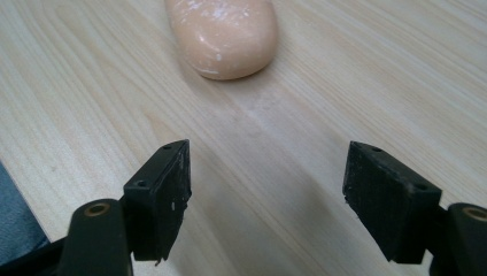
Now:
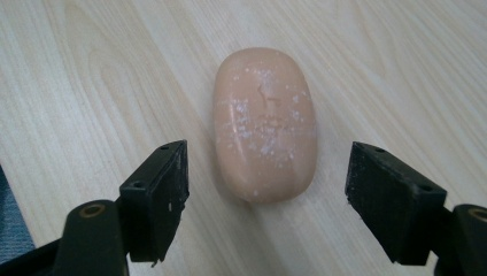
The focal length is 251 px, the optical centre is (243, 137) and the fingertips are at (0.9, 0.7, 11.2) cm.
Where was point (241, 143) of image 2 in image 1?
[193, 14]
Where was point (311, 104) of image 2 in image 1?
out of view
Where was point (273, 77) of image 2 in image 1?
out of view
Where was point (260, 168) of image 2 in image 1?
[216, 31]
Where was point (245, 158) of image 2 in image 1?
[198, 24]
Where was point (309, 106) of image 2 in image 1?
out of view
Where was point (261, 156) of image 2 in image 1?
[215, 20]
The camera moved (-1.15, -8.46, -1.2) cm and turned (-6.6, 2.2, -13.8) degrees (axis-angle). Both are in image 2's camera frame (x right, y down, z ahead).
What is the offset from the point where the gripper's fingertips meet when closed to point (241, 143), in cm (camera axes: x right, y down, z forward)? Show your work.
Same point in image 1: (193, 14)
Lens distortion: small
With the camera's turn undone = (193, 14) rotated by (6.6, -2.2, 13.8) degrees = (216, -35)
Disparity in y = -35 - 143 = -178 px
Pixels from centre = -35 - 137 = -172 px
Depth = (focal length × move down - pixels from centre × move ahead) / disparity = (251 × (-8.46) - (-172) × (-1.2)) / (-178) = (-2123.46 - 206.4) / (-178) = -2329.86 / (-178) = 13.1 cm
Right of the camera = (x - centre x) × depth / focal length = (241 - 243) × 13.1 / 251 = -0.1 cm
Down from the camera = (y - centre y) × depth / focal length = (143 - 137) × 13.1 / 251 = 0.3 cm
Offset = (right, down, depth) - fingertips = (-0.1, 0.3, 13.1) - (0.9, 0.7, 11.2) = (-1.0, -0.4, 1.9) cm
Between the fingers? no
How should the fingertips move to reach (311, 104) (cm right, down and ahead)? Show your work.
Same point in image 1: out of view, so can't triangulate
Estimated depth ≈ 14.5 cm
Right of the camera = (x - centre x) × depth / focal length = (311 - 243) × 14.5 / 251 = 3.9 cm
Down from the camera = (y - centre y) × depth / focal length = (104 - 137) × 14.5 / 251 = -1.9 cm
Offset = (right, down, depth) - fingertips = (3.9, -1.9, 14.5) - (0.9, 0.7, 11.2) = (3.0, -2.6, 3.3) cm
Between the fingers? no
